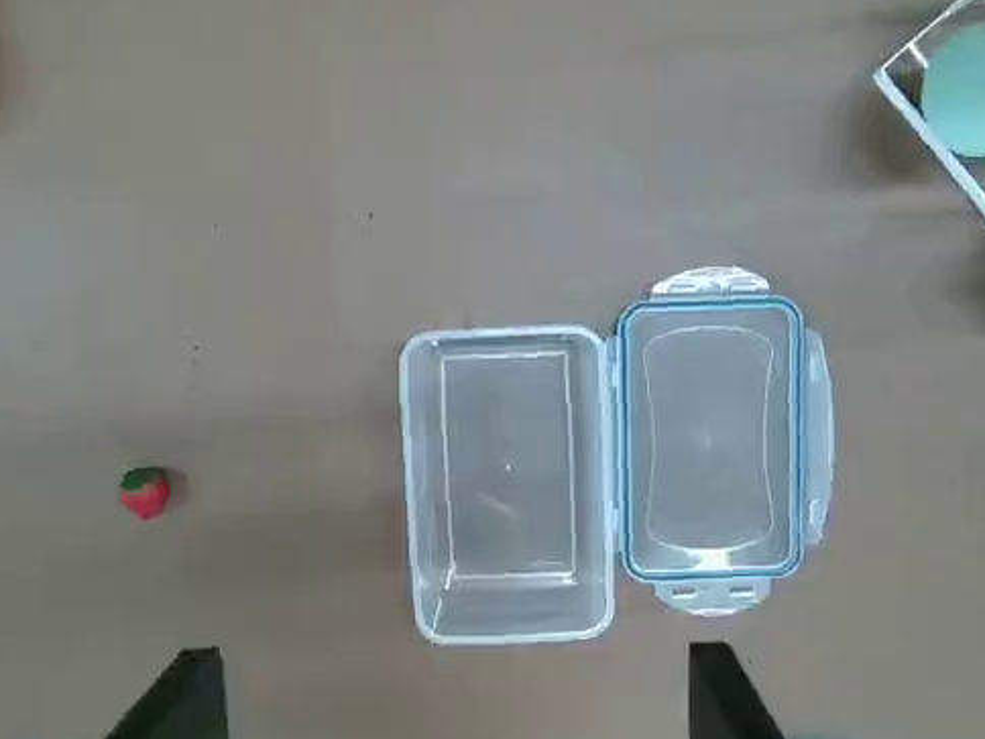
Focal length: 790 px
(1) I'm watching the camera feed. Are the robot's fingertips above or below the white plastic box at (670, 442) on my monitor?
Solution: Below.
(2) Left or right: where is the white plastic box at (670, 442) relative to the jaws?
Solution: Right.
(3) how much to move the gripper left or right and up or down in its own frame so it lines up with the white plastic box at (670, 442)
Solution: Right by 0.123 meters; down by 0.041 meters.
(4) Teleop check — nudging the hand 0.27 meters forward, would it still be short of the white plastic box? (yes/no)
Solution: Yes.
